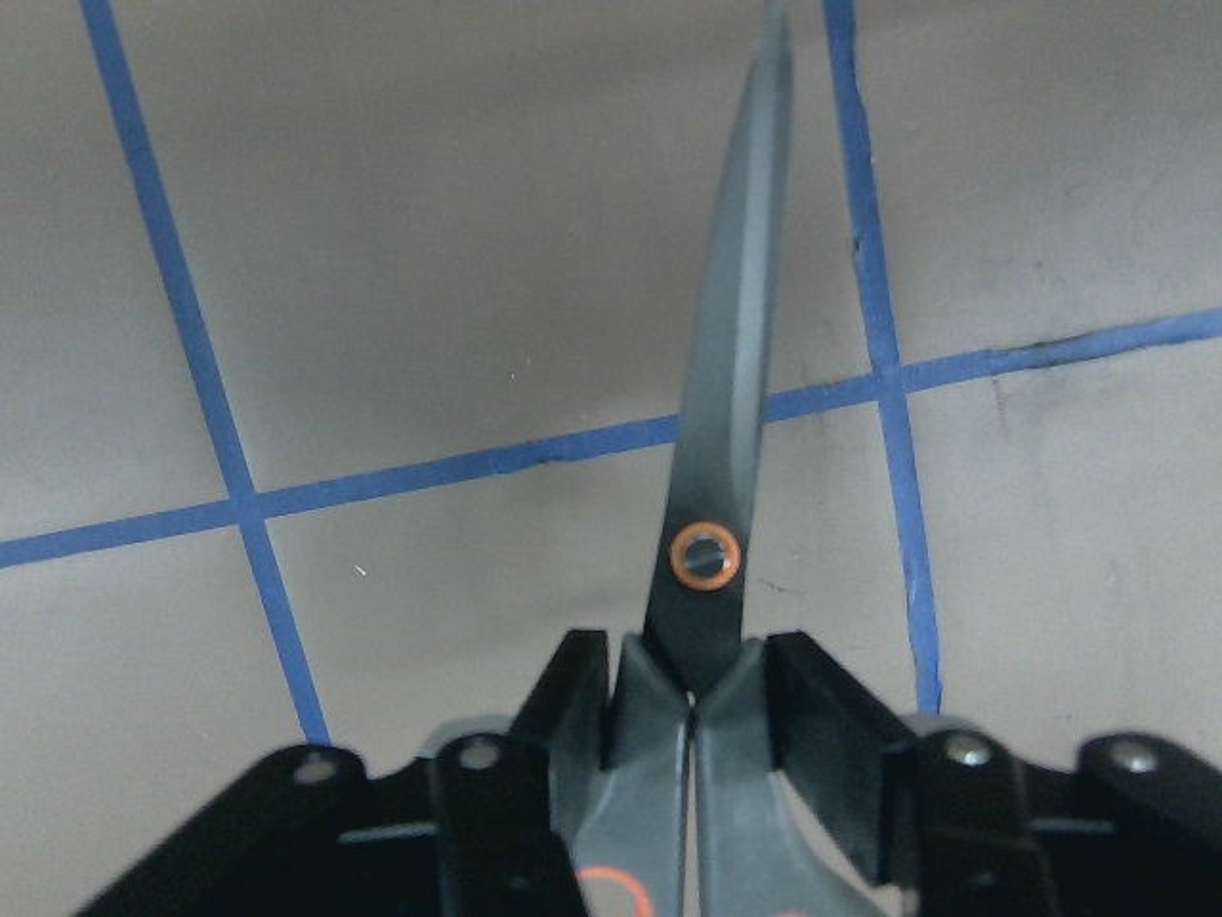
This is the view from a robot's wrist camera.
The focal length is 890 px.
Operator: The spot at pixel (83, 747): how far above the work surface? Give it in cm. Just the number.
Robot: 0.0
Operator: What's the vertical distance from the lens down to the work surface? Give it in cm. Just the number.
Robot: 31.6
